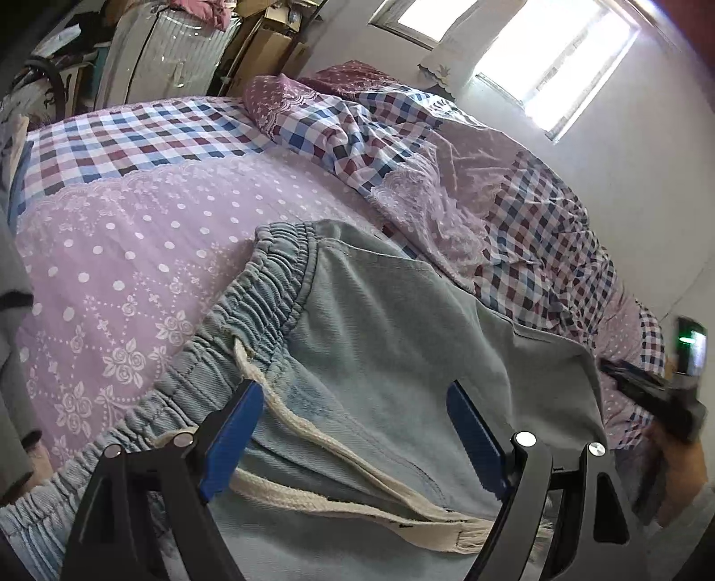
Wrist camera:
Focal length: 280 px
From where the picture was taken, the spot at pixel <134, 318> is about 0.126 m away.
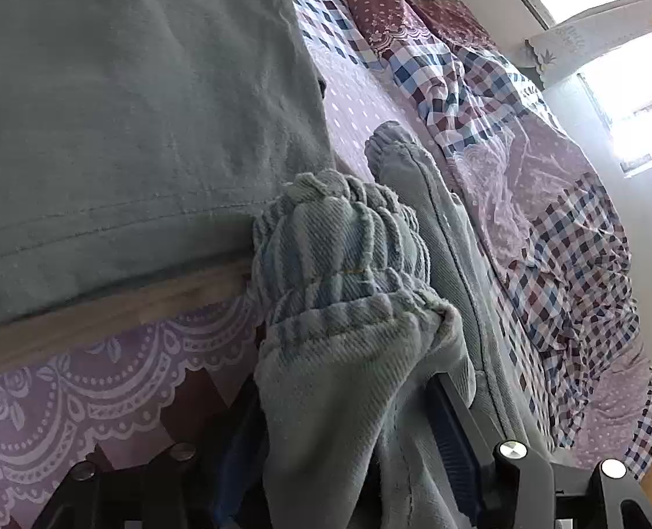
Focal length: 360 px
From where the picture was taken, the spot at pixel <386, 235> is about 0.096 m away.
